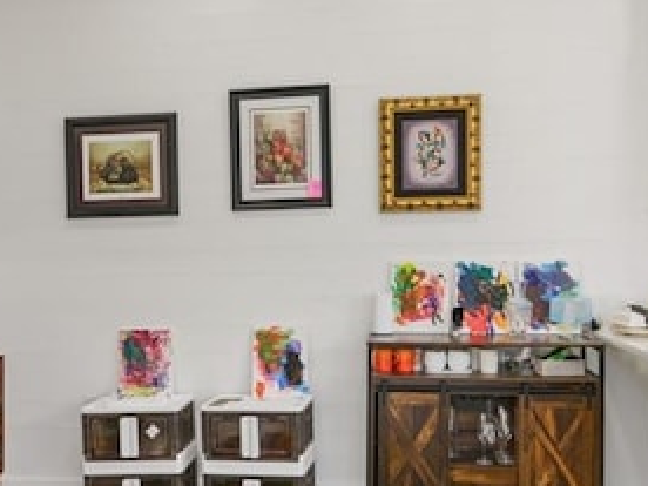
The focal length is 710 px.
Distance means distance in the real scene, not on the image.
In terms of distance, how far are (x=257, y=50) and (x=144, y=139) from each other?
2.44ft

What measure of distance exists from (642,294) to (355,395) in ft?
4.80

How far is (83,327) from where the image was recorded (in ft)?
12.2

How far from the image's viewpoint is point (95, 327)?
370 centimetres

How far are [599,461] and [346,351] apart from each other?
1.26 m

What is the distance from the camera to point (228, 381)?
3619 mm

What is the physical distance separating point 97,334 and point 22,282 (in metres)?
0.50

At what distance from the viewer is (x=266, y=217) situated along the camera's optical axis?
3630mm

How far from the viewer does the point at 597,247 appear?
11.3 ft

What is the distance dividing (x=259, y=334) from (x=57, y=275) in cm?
115

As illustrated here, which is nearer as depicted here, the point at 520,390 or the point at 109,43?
the point at 520,390

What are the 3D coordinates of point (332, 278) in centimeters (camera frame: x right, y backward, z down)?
(4, -358, 18)

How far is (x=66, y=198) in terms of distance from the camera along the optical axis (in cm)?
372

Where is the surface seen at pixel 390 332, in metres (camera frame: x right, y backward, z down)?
(0.32, -3.45, 0.44)

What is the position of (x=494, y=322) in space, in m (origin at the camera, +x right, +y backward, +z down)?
(0.82, -3.45, 0.39)

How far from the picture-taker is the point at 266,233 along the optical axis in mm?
3630

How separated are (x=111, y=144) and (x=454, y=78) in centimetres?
179

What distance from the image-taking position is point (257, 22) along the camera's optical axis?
3.65 m

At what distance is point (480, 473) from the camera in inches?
122
